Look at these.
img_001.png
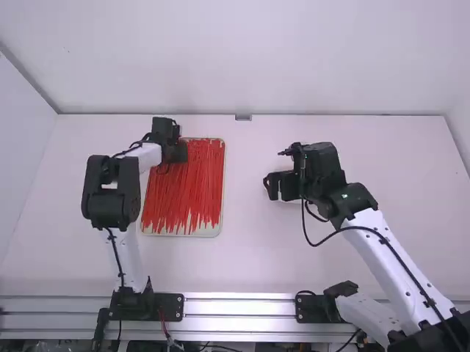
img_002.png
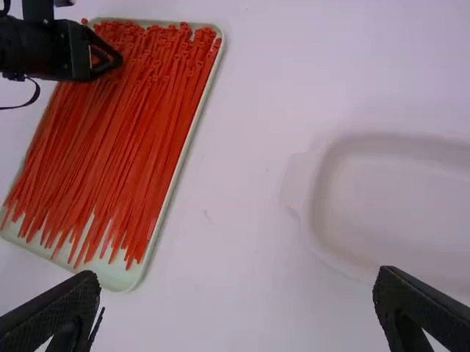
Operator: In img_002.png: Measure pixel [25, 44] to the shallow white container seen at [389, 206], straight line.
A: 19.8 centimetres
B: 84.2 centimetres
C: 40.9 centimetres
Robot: C: 40.9 centimetres
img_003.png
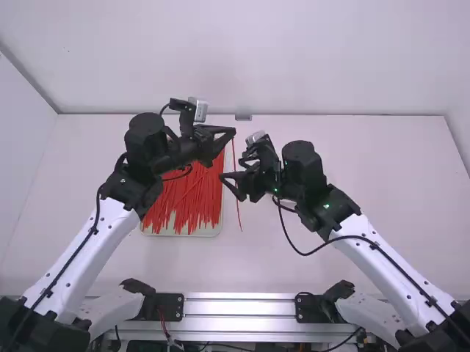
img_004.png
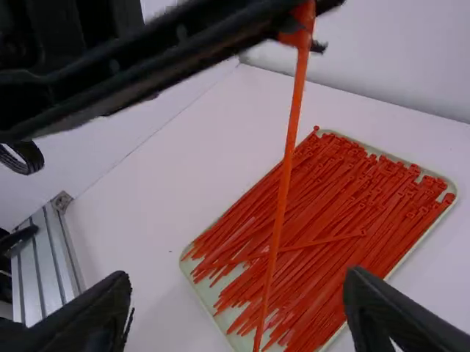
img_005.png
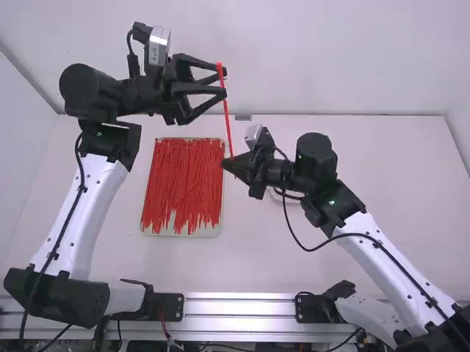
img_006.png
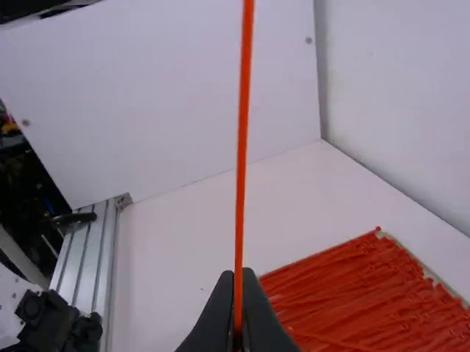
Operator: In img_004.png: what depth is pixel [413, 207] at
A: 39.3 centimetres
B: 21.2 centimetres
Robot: A: 39.3 centimetres
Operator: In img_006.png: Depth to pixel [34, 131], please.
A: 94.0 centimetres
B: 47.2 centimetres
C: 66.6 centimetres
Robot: C: 66.6 centimetres
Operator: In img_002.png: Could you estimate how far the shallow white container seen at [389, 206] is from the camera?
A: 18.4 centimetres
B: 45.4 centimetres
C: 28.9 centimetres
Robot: C: 28.9 centimetres
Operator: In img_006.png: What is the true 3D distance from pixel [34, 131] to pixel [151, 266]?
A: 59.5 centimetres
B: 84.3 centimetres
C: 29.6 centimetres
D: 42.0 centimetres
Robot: D: 42.0 centimetres
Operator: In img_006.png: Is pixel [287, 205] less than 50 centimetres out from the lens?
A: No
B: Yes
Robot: A: No
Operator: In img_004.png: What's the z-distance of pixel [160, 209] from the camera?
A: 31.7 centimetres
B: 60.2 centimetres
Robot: B: 60.2 centimetres
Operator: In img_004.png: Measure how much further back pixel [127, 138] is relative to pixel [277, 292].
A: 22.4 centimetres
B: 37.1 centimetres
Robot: B: 37.1 centimetres
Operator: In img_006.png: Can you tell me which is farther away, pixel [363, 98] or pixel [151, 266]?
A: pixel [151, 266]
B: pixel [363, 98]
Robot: B: pixel [363, 98]
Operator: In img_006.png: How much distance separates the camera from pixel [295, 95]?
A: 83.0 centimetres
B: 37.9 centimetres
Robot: A: 83.0 centimetres
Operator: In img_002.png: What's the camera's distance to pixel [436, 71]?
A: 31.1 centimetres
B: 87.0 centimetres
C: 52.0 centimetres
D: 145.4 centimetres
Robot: A: 31.1 centimetres
